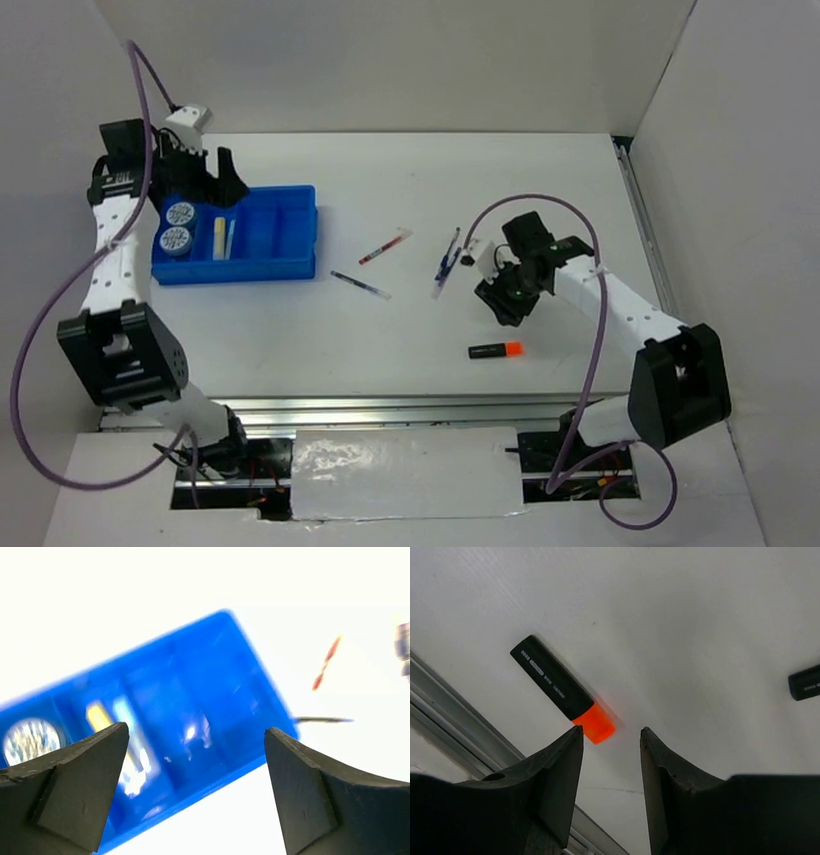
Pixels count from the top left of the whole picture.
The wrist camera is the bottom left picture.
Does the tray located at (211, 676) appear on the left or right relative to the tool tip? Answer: Right.
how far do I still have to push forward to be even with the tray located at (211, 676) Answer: 20.4cm.
